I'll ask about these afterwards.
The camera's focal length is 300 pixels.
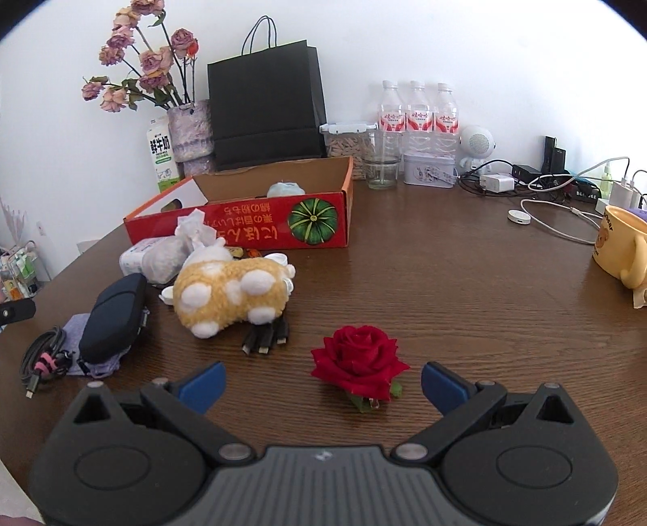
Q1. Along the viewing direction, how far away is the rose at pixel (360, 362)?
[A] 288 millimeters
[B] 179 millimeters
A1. [B]

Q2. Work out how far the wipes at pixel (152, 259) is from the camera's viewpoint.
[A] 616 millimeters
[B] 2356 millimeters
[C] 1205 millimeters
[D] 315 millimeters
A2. [D]

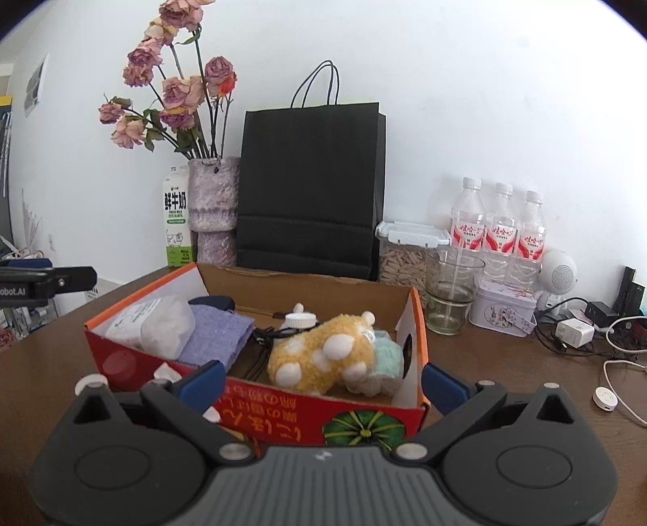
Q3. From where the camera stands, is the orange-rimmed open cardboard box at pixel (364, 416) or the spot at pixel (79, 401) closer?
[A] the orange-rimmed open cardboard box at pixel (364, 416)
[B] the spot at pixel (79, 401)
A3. [B]

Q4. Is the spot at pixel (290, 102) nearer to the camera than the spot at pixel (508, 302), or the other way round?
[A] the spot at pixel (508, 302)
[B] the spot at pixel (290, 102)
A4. [A]

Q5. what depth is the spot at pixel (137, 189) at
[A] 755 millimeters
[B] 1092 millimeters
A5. [A]

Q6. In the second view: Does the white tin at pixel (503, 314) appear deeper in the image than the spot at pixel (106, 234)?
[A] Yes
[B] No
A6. [B]

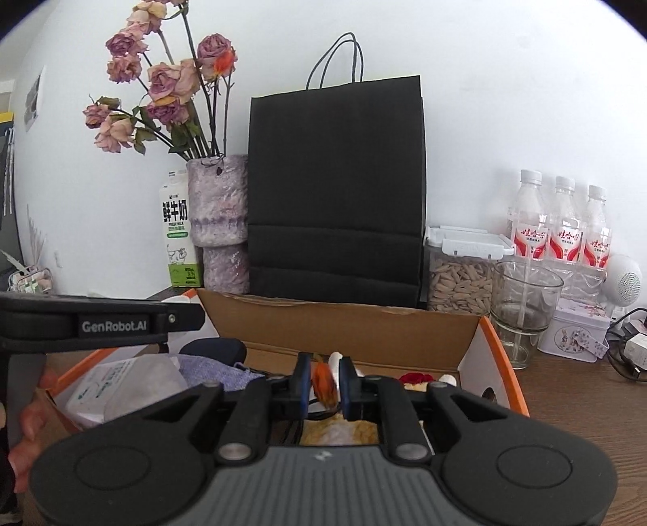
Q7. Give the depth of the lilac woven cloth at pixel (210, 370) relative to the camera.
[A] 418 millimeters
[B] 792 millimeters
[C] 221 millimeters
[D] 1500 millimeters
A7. [C]

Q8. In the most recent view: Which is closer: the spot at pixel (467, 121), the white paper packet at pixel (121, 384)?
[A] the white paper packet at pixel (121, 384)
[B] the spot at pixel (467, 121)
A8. [A]

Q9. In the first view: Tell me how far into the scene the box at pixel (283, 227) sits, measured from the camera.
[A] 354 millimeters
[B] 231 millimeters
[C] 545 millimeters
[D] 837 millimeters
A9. [A]

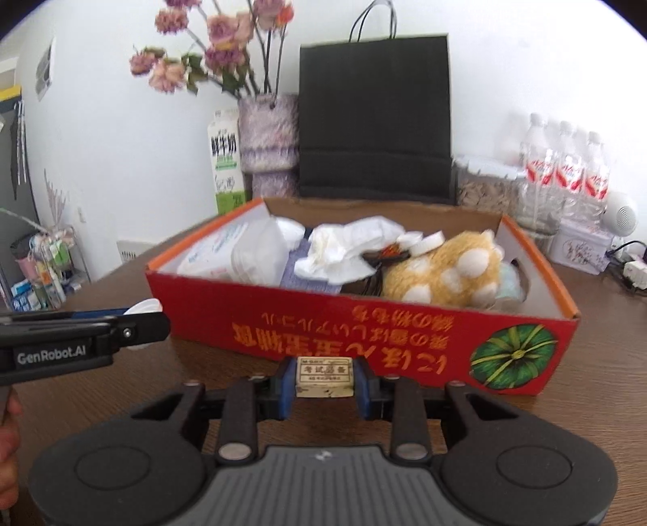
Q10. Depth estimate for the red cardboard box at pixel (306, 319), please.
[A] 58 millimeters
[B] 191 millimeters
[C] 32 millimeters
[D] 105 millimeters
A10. [B]

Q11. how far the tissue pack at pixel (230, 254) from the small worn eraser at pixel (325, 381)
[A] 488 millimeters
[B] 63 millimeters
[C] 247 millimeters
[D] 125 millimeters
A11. [D]

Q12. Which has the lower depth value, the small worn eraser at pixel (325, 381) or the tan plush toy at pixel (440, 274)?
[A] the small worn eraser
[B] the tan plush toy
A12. [A]

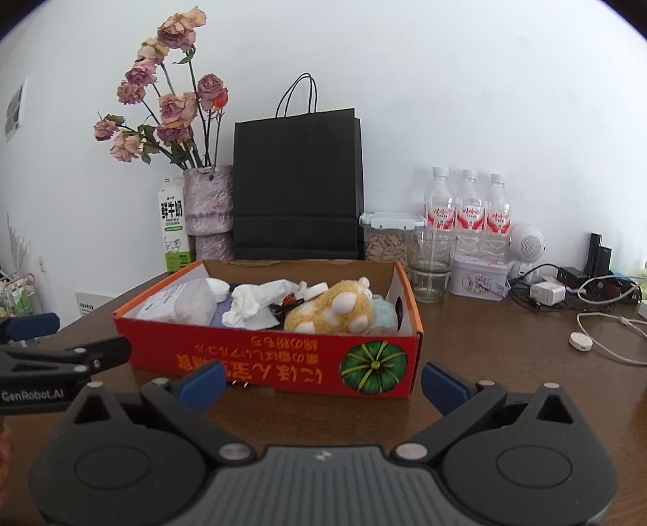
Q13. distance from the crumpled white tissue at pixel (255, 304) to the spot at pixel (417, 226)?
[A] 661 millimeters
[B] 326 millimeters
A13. [B]

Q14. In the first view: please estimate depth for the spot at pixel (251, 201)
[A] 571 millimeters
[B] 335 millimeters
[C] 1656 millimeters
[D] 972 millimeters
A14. [B]

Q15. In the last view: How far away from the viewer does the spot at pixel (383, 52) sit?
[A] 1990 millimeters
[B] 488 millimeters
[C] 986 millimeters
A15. [B]

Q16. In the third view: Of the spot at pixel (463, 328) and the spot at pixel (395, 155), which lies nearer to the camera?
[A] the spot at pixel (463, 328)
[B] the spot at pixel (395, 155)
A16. [A]

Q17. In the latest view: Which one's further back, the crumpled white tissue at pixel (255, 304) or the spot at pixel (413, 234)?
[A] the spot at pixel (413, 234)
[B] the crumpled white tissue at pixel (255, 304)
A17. [A]

